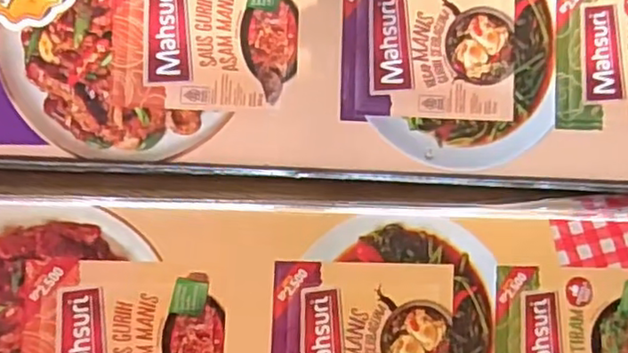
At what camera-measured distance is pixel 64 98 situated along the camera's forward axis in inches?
12.25

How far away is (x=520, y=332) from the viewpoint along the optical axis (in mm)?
332

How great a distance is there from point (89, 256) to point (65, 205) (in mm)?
26

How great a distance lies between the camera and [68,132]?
31.0cm

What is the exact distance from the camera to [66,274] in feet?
0.976

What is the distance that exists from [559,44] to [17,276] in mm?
288

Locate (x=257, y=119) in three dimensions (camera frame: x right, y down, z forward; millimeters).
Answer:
(-28, -28, 322)

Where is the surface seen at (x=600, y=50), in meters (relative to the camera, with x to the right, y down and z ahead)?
(0.150, -0.066, 0.341)

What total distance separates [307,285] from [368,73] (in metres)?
0.110

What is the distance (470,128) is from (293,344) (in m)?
0.139

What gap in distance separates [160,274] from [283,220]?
62 mm

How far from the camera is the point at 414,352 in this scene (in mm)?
324

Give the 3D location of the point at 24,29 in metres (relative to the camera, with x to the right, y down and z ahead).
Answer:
(-0.138, -0.070, 0.310)

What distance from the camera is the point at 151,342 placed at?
12.00 inches

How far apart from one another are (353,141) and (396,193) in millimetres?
35

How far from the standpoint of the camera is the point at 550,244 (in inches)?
13.13

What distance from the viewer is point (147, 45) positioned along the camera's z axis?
12.49 inches

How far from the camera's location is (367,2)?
0.330 meters
